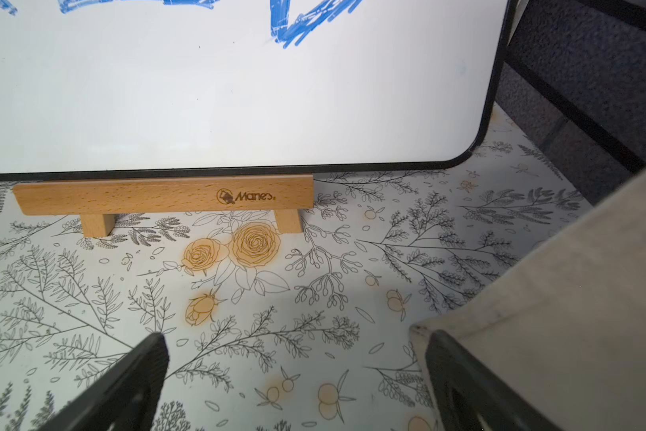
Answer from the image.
Would a move to the left bring the gripper in line with the wooden stand at x=98, y=200? Answer yes or no.
Yes

What is the projected distance from the fingertips to the wooden stand at x=98, y=200 along the approach direction?
87 mm

